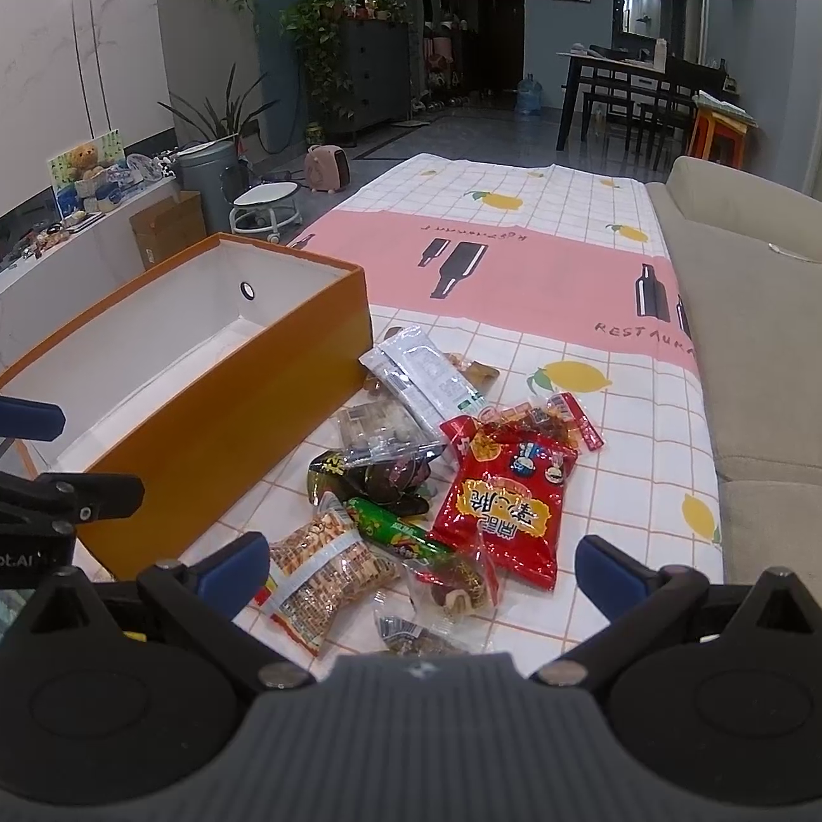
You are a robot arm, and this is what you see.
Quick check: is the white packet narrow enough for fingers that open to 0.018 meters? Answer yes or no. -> No.
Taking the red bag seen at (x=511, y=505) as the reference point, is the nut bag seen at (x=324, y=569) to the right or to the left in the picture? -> Left.
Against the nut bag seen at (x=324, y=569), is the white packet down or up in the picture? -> Up.
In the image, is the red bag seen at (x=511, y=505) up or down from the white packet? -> Down.
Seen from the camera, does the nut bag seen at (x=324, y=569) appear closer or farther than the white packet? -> Closer.
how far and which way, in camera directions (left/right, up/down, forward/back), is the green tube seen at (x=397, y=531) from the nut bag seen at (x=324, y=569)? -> 0.04 meters to the right; 0.02 meters up; 0.04 meters forward.
